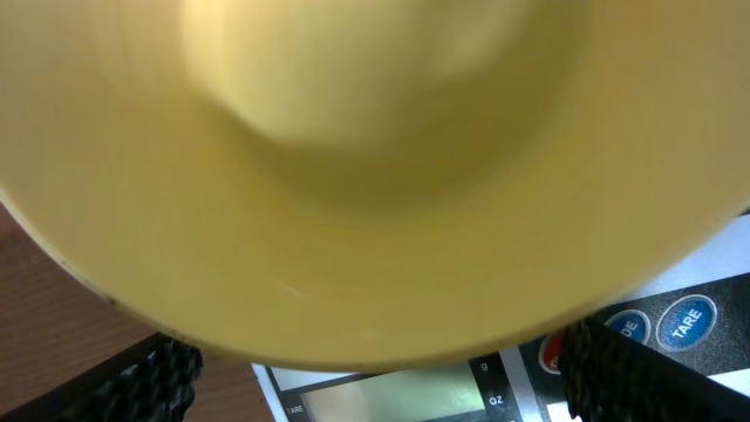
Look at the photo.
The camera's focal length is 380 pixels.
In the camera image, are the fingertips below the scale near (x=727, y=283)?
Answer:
Yes.
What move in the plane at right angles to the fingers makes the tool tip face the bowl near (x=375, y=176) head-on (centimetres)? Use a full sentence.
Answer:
The in-plane displacement between the gripper axis and the bowl near (x=375, y=176) amounts to 0.0cm to the right and 4.1cm up.
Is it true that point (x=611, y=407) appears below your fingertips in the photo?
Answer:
Yes.
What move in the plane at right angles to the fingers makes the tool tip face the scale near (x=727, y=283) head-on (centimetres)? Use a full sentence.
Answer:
The in-plane displacement between the gripper axis and the scale near (x=727, y=283) amounts to 8.4cm to the right and 1.8cm up.
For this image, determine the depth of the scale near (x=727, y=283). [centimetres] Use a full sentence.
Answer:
Looking through the camera, the scale near (x=727, y=283) is about 8.9cm away.
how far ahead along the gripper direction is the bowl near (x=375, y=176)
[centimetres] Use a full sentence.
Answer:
The fingertips would come level with the bowl near (x=375, y=176) after a forward move of 1.0cm.
